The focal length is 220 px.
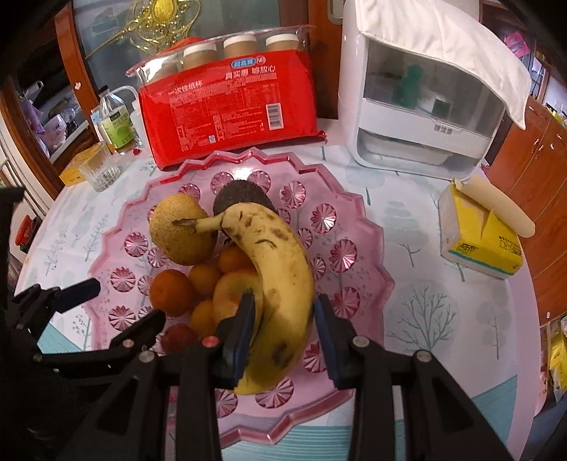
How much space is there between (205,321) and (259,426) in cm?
10.1

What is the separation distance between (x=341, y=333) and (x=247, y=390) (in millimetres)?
69

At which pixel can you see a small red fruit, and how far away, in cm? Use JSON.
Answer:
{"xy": [177, 339], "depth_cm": 14.7}

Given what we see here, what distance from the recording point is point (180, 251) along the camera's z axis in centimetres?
17.5

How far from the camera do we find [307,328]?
0.116 metres

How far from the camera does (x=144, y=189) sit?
20.8 cm

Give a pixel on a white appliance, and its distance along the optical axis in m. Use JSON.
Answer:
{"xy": [422, 106], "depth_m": 0.196}

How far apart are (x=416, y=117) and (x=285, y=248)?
0.775 feet

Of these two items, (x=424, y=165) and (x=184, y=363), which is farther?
(x=424, y=165)

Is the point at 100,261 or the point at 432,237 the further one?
the point at 432,237

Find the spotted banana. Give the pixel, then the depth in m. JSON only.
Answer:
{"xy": [280, 270], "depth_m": 0.125}

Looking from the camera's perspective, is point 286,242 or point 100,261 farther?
point 100,261

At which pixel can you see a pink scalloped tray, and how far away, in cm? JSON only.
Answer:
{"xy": [361, 255], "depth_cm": 16.6}

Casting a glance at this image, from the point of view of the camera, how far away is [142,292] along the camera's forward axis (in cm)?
18.6

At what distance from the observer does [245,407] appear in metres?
0.114

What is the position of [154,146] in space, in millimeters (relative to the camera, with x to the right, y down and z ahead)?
(-217, -161, 287)

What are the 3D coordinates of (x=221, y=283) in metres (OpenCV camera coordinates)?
(-0.048, 0.030, 0.158)

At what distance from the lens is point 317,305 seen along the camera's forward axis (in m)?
0.112

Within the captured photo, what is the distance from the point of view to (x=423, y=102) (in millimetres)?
191

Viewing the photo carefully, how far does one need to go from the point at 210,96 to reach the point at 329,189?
0.750 feet

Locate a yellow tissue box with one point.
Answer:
[478, 238]

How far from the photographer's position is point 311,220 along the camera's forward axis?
0.213m
